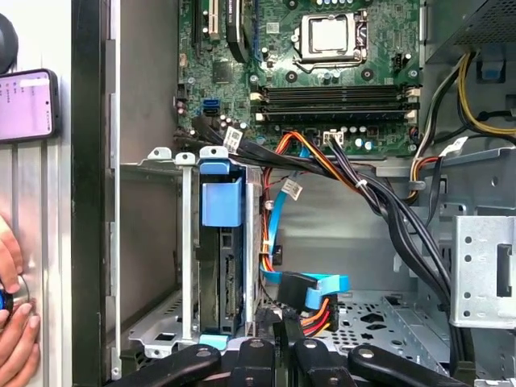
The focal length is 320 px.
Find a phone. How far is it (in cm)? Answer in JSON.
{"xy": [28, 106], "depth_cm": 36.4}
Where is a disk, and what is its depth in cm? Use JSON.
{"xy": [224, 267], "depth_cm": 19.6}
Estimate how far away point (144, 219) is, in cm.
27.4
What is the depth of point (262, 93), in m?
0.312
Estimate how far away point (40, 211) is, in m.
0.378
